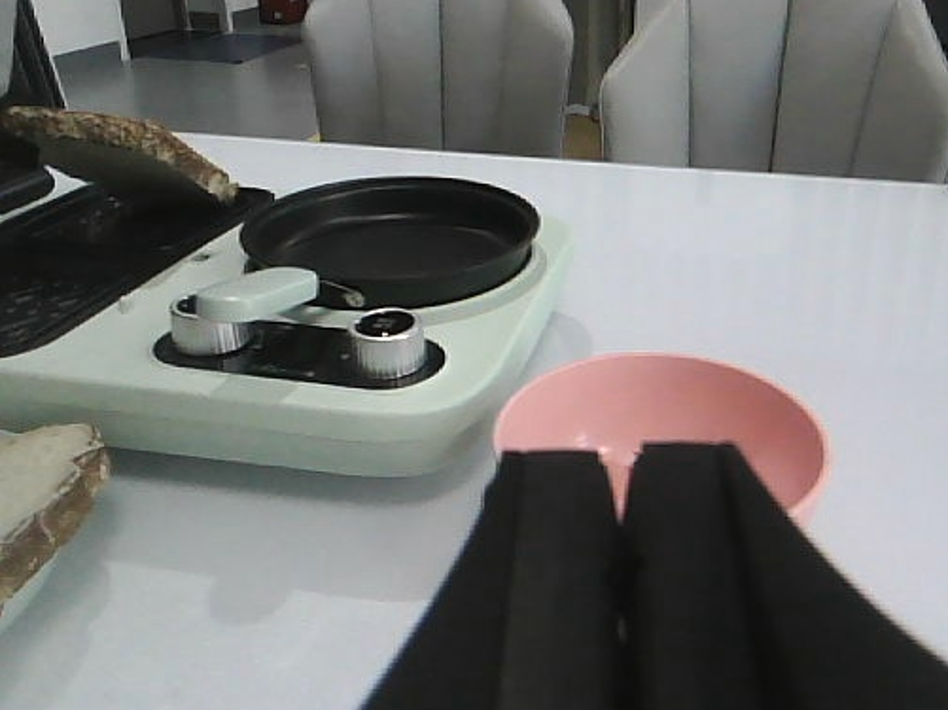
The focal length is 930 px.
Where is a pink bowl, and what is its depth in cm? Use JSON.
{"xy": [614, 402], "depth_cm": 42.3}
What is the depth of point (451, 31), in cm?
178.8
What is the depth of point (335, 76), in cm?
169.7
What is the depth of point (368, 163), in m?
0.902
